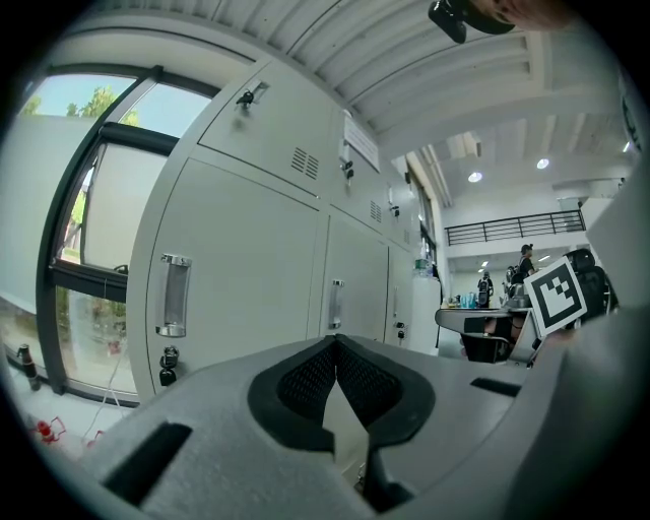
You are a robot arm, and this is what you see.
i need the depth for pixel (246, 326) Around 21.1 cm.
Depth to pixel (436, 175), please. Around 399.9 cm.
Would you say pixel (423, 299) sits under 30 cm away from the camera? No.
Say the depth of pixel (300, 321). Around 27.6 cm.
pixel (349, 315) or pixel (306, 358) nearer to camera Pixel (306, 358).
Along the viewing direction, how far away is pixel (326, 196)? Around 34.6 cm.
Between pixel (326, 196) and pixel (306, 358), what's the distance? Around 33.9 cm.
